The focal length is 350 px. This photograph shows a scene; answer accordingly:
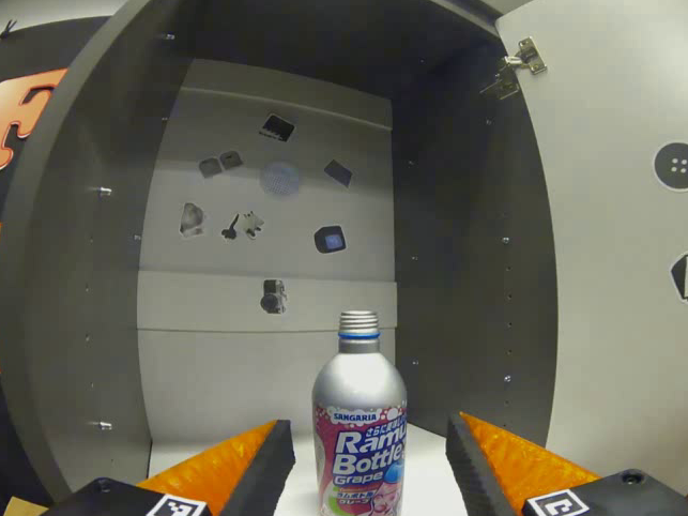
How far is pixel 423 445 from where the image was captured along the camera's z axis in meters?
0.364

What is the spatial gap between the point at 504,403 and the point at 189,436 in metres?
0.385

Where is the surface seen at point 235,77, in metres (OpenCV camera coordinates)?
(-0.171, -0.316, 0.443)

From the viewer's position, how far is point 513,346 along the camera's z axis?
31.4cm

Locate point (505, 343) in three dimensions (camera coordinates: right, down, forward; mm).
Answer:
(170, 102, 323)

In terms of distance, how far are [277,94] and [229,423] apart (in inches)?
21.24

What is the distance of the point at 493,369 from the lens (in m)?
0.332

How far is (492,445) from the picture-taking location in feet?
0.339

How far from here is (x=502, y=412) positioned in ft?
1.016

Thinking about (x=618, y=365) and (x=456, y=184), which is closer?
(x=618, y=365)

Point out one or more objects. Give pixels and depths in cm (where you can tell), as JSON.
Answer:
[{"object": "bottle", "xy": [360, 433], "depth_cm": 18.2}, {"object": "door", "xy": [644, 197], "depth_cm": 18.5}, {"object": "cabinet", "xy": [90, 231]}]

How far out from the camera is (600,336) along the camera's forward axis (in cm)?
21.6

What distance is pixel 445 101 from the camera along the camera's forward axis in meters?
0.426

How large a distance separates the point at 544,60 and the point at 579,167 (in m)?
0.147

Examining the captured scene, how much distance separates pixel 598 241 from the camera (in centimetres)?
22.5

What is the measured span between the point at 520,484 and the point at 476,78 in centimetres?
46.8

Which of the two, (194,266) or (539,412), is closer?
(539,412)

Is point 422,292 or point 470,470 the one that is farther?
point 422,292
